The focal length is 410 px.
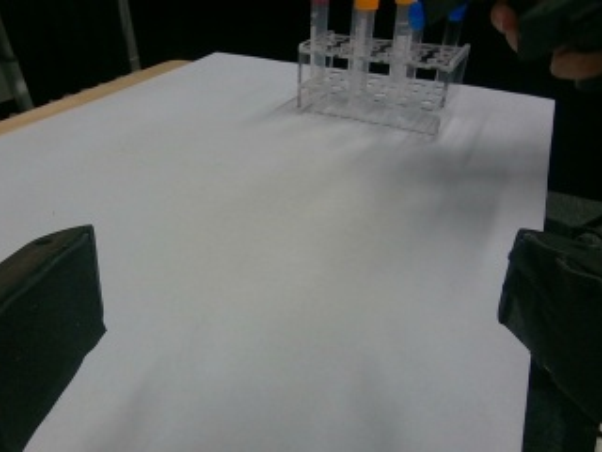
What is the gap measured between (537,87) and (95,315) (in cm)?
131.2

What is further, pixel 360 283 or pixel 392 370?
pixel 360 283

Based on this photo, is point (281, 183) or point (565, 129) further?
point (565, 129)

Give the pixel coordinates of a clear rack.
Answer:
(375, 89)

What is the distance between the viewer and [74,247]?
0.260 feet

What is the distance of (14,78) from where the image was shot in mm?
1505

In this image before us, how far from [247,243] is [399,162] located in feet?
0.568

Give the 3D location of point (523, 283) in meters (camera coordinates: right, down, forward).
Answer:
(0.043, 0.011, 0.084)

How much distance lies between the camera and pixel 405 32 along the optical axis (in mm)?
419

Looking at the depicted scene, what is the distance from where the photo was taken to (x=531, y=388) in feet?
0.646

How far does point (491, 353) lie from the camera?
212 mm

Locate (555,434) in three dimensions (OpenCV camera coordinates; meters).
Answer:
(0.106, 0.087, 0.180)

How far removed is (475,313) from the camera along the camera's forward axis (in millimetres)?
233

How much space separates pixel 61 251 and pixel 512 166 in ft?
1.253

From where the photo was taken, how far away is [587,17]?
0.215m

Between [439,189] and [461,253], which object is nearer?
[461,253]

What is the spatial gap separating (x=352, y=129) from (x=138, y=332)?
0.308m

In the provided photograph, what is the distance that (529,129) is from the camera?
17.36 inches
